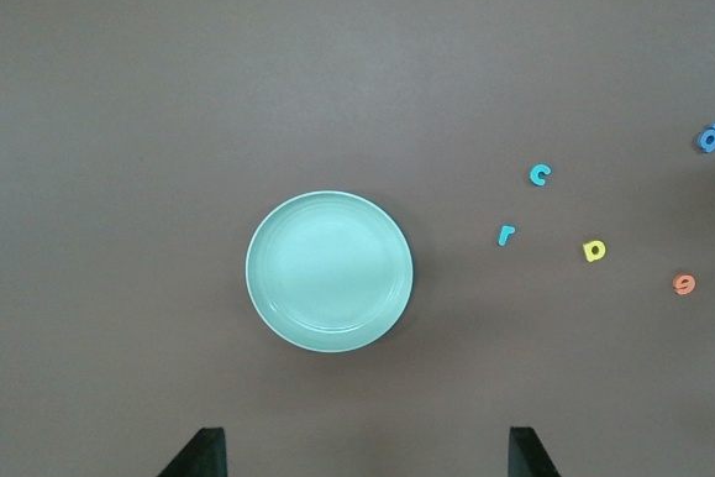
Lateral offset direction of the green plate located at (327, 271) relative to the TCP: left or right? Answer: Left
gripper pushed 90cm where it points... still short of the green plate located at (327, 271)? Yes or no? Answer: No
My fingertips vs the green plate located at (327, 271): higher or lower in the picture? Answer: Lower
